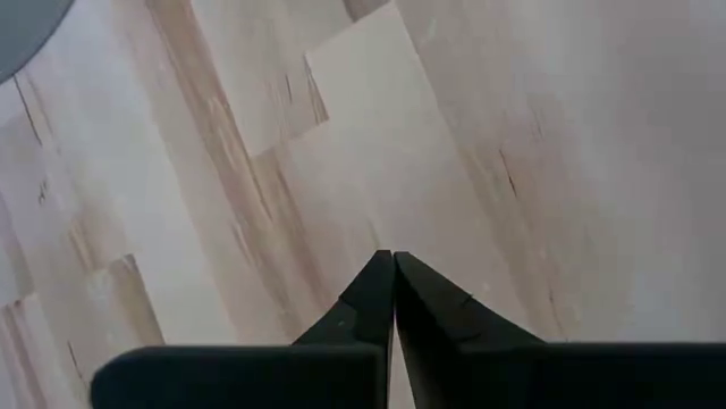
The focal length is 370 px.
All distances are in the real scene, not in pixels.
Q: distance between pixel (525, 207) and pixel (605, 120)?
40 mm
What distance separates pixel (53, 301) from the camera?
223 mm
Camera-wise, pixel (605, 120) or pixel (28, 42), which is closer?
pixel (605, 120)
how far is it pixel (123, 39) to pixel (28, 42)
70 mm
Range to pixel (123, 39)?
191 mm
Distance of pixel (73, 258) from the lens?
215 mm
